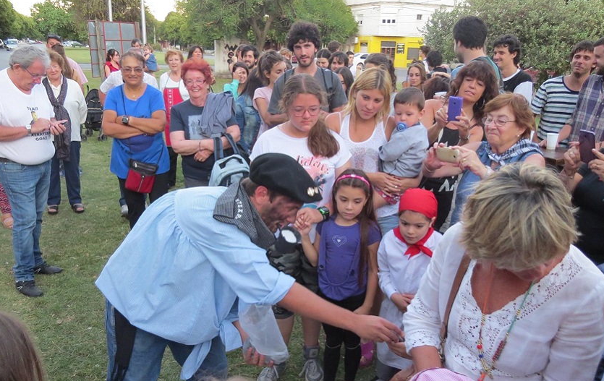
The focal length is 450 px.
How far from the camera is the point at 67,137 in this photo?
5722 millimetres

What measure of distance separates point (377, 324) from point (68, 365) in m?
2.59

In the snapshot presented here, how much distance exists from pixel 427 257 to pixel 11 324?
7.50 feet

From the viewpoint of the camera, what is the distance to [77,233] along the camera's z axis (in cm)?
568

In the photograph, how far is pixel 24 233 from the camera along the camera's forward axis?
419cm

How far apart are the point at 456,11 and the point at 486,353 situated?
613 inches

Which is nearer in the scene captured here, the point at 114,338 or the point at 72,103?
the point at 114,338

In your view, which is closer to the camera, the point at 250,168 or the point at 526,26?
the point at 250,168

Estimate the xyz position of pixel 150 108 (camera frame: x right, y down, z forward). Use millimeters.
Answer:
(-1675, -914, 4945)

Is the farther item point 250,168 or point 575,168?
point 575,168

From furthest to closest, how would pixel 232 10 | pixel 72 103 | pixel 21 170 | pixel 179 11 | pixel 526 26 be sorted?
pixel 179 11
pixel 232 10
pixel 526 26
pixel 72 103
pixel 21 170

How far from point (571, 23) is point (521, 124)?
1183 centimetres

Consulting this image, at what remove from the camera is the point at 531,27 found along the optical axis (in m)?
12.3

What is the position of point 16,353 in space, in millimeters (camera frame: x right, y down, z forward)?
(-846, 483, 1326)

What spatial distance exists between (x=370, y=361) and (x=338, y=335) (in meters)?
0.62

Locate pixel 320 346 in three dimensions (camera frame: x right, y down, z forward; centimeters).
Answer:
(15, 130, 372)

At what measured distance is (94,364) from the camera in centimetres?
338

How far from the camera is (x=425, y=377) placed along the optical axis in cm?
136

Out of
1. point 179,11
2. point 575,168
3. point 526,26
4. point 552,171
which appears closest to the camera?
point 552,171

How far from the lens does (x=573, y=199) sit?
2.84m

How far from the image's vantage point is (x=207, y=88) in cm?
472

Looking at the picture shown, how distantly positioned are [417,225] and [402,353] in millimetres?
860

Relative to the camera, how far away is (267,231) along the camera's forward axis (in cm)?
192
